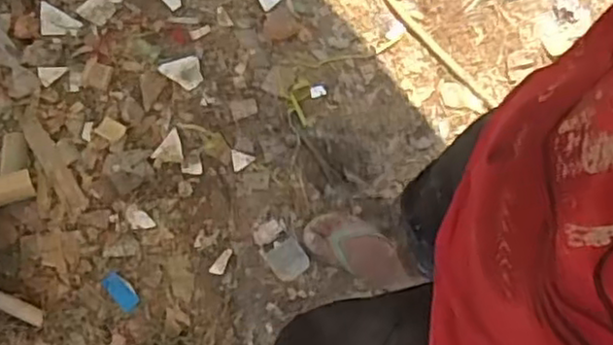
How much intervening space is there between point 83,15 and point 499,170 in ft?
4.392

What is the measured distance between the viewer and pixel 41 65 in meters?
1.513

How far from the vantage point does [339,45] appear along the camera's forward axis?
1630 millimetres

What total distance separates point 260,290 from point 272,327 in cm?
8.0

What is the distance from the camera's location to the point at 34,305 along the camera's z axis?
136.6 centimetres

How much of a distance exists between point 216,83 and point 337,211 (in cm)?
40.2

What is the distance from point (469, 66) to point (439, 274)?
3.555ft

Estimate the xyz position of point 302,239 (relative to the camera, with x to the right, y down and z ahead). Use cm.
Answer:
(-1.1, 14.2, 147.8)

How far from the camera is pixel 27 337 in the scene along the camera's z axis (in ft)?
4.423

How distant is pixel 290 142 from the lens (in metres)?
1.538

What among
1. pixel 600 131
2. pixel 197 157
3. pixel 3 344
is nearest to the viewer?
pixel 600 131

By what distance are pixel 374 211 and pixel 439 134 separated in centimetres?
24.9

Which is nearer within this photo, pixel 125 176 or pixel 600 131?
pixel 600 131

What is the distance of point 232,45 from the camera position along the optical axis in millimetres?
1566

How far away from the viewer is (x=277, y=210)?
56.96 inches

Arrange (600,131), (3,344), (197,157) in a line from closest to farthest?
(600,131) < (3,344) < (197,157)

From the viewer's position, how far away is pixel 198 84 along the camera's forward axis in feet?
5.054

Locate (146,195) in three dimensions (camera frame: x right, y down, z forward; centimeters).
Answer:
(-35.0, 5.1, 146.4)

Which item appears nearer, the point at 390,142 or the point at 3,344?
the point at 3,344

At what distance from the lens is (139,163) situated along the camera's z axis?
147.1 centimetres

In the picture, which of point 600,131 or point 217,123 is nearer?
point 600,131

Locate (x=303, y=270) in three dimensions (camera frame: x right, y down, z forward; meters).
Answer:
(-0.009, 0.206, 1.463)

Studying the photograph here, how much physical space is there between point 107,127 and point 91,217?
204mm
